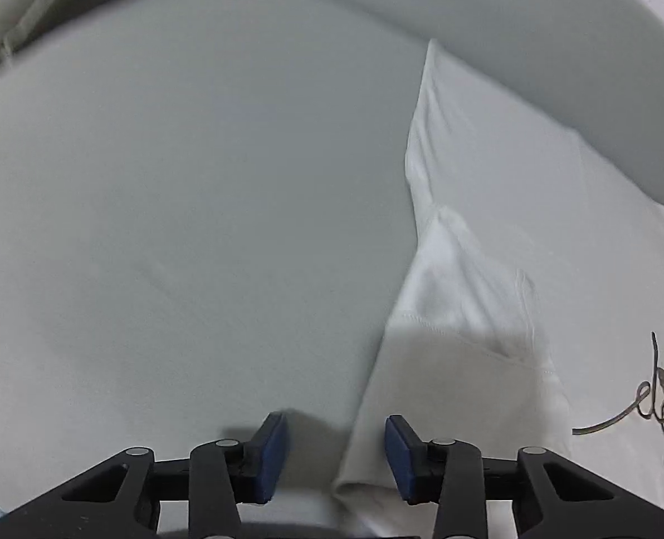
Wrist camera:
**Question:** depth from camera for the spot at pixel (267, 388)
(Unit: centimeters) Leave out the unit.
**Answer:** 18.9

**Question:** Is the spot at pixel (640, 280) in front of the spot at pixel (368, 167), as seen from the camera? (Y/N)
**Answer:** N

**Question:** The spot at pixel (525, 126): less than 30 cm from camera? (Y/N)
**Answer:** N

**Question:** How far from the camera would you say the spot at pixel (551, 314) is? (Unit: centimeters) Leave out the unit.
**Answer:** 27.8

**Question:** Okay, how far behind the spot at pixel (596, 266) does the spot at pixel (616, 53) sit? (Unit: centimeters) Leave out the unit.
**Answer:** 8.3

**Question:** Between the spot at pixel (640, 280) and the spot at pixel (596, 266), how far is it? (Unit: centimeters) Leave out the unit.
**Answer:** 8.6

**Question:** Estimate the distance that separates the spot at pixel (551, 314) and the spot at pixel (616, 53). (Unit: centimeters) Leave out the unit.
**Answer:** 43.7

